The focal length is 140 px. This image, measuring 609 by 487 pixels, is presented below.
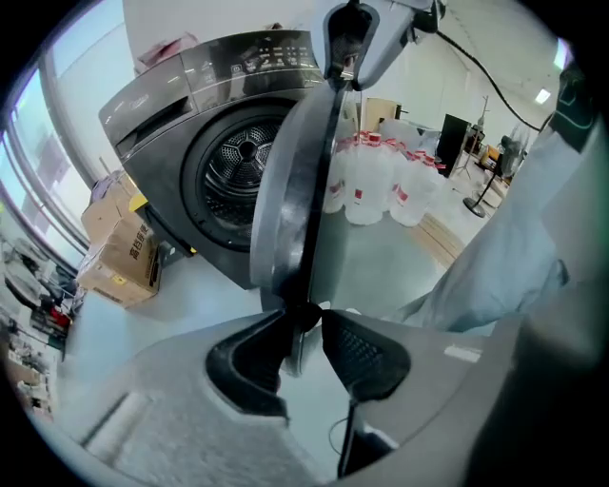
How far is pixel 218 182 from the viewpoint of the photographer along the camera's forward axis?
33.0 cm

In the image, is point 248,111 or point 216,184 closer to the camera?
point 248,111

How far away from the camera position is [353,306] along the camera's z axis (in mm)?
633

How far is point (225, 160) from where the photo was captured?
300 millimetres

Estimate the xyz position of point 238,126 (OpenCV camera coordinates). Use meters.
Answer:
(-0.137, -0.247, 0.243)

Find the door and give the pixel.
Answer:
(302, 180)

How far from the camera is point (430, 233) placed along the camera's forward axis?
86.1 centimetres

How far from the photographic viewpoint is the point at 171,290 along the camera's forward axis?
2.531ft

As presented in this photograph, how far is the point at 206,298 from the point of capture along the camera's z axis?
73.6 cm

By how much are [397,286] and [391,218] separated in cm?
54.7

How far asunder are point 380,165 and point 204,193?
83.9 cm

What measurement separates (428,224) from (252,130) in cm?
127.5

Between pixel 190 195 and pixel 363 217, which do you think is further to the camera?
pixel 363 217

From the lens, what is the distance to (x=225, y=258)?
18.97 inches

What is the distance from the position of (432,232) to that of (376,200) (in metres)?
0.561

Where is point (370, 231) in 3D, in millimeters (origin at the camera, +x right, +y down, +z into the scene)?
(459, -66, 910)

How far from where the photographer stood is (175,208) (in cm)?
29.3

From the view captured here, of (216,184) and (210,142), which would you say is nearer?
(210,142)
